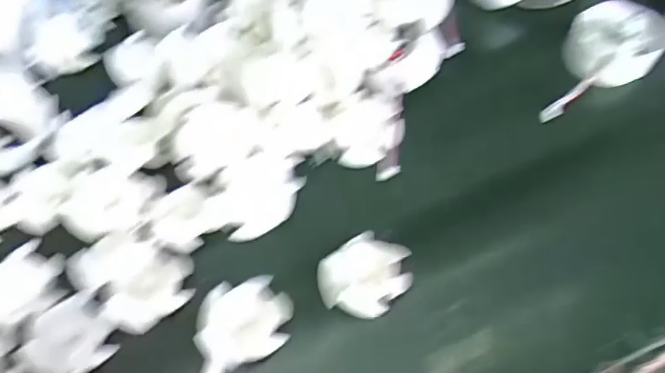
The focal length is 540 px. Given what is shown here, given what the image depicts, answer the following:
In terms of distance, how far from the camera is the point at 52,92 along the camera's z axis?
1.195 feet

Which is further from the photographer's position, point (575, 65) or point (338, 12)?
point (575, 65)

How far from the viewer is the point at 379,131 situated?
1.079 feet

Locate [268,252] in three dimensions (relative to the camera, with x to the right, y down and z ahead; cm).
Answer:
(-3.6, 3.6, 30.1)

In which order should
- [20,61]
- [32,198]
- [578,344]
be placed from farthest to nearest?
[20,61]
[32,198]
[578,344]

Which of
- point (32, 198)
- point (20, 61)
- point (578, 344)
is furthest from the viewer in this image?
point (20, 61)

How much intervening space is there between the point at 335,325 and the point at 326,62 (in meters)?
0.154

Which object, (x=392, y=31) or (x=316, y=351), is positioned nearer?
(x=316, y=351)

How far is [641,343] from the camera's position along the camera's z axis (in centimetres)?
27.4

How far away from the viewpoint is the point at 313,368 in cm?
27.1

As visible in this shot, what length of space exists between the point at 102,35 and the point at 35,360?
0.227 m

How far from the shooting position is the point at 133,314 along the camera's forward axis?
268 mm

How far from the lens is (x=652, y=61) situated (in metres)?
0.370

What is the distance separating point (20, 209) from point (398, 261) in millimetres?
210

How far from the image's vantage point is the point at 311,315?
0.935 feet

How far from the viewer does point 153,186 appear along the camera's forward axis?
308 millimetres

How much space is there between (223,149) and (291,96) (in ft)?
0.171

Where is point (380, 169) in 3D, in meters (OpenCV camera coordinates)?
(0.029, -0.010, 0.322)

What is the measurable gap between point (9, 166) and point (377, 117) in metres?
0.216

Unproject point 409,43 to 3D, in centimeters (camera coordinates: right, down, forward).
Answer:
(4.8, -8.8, 33.5)

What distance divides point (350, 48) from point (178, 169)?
0.409 ft

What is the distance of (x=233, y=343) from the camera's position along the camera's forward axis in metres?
0.262

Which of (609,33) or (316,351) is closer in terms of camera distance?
(316,351)
